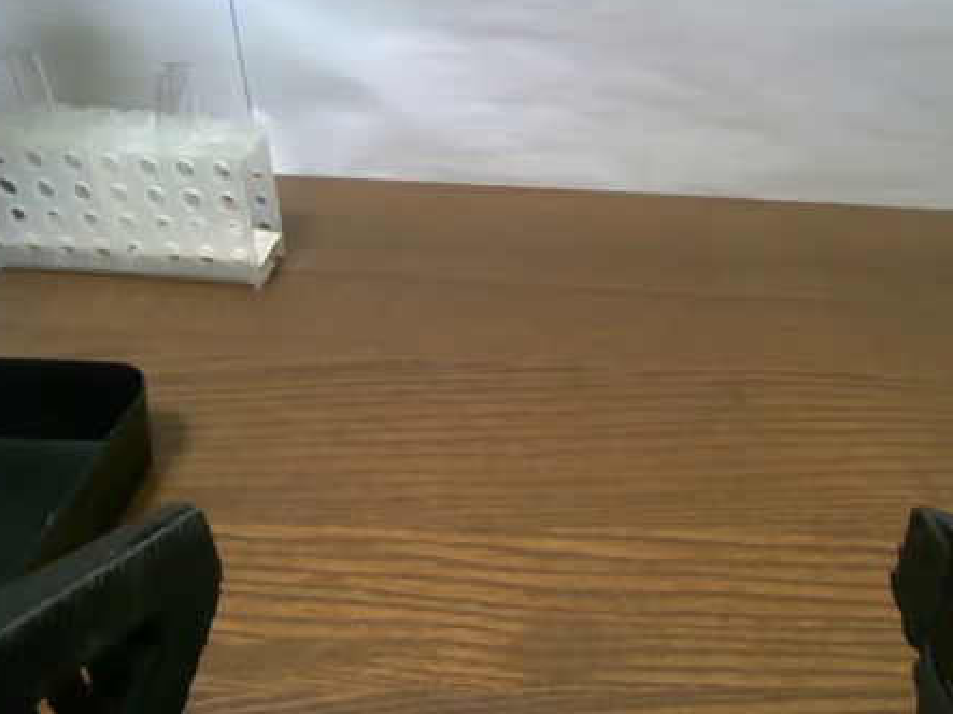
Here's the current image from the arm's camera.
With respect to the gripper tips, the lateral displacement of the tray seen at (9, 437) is 0.26 m left.
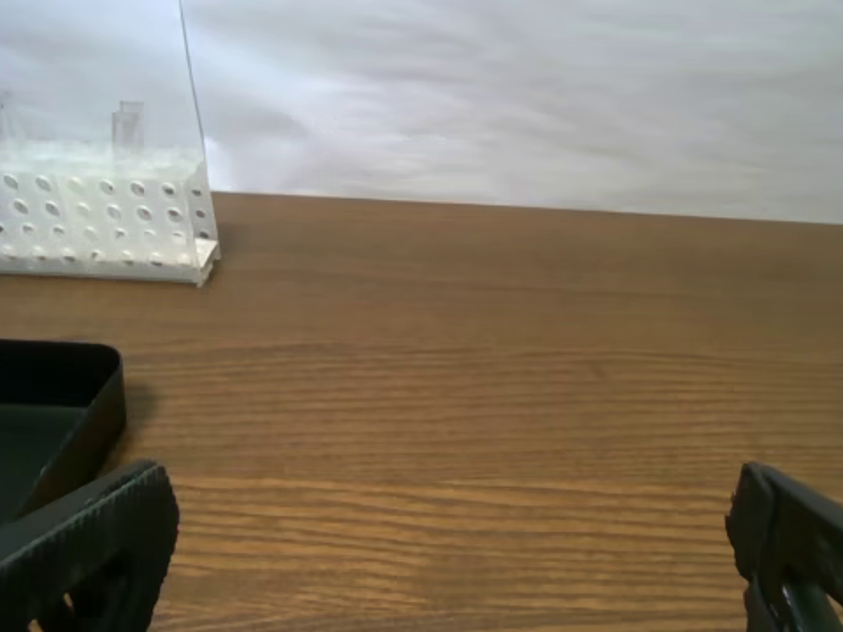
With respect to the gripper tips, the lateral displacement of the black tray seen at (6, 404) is 0.27 m left.
